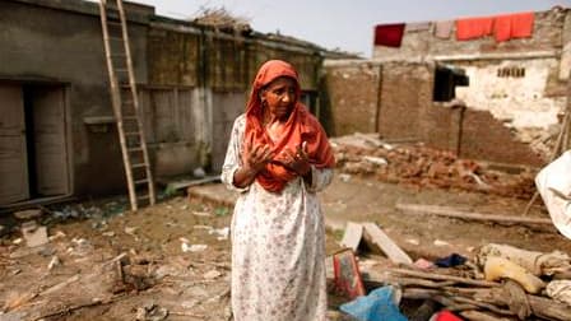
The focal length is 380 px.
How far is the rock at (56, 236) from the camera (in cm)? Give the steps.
Edges: (48, 238), (65, 233)
Real span: about 24.8 cm
Apparent span = sqrt((65 - 48)^2 + (238 - 233)^2) = 18 px
Distance from the camera = focal length * real span / apparent span = 380 * 24.8 / 18 = 523.6 cm
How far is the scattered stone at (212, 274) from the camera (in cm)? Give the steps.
Edges: (203, 277), (221, 272)
Real span: about 19.6 cm
Apparent span = sqrt((221 - 203)^2 + (277 - 272)^2) = 19 px
Distance from the camera = focal length * real span / apparent span = 380 * 19.6 / 19 = 392.0 cm
